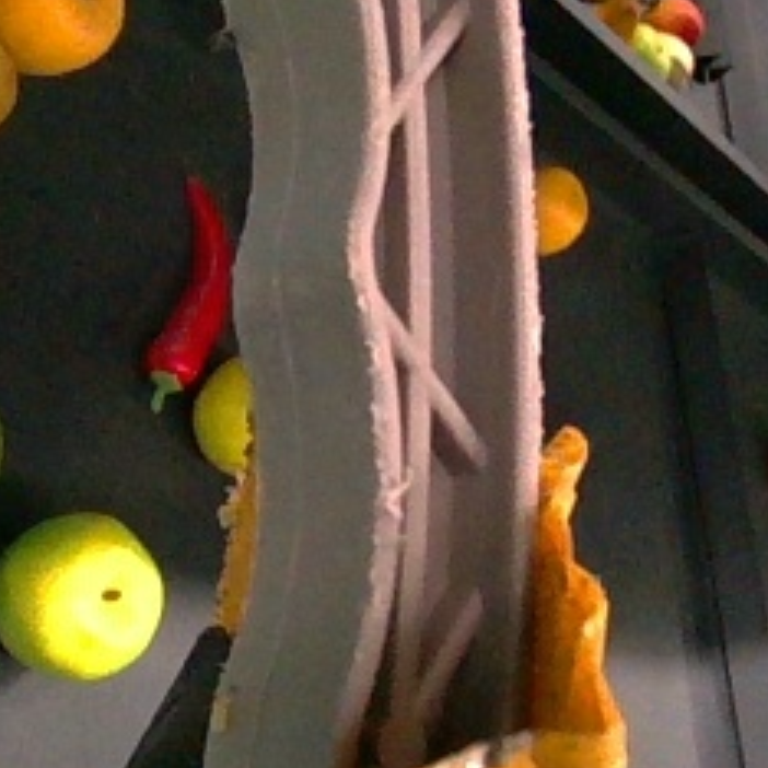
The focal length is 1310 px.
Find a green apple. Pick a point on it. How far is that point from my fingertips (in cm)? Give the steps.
Where the fingertips would meet: at (317, 674), depth ≈ 10.2 cm
Green apple: at (77, 595), depth ≈ 58.0 cm
Forward = object depth - fingertip depth = 58.0 - 10.2 = 47.8 cm
Right of the fingertips ≈ -6.4 cm
Down from the fingertips ≈ 6.6 cm
Straight-line distance = √(forward² + right² + down²) = √(47.8² + (-6.4)² + 6.6²) = 48.7 cm
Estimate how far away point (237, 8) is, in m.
0.08
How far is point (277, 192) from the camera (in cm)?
7.3
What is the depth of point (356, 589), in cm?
6.7
